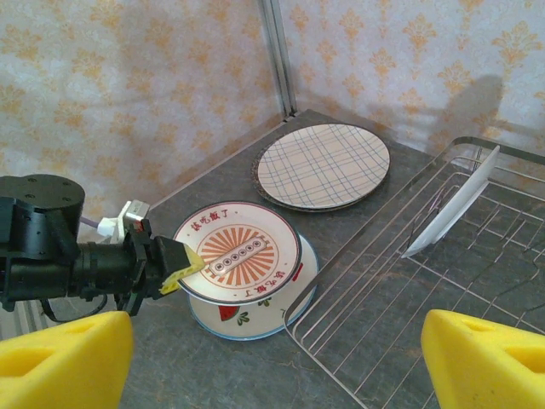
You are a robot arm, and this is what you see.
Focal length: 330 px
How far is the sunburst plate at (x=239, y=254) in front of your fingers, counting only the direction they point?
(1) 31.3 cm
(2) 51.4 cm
1
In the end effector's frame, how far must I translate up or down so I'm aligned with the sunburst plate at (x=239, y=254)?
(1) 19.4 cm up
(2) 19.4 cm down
2
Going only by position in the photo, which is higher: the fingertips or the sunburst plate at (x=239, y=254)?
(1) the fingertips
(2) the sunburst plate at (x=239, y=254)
2
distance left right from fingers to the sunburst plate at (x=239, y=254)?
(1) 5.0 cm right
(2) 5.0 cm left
2
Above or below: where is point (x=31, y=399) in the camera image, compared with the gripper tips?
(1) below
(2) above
1
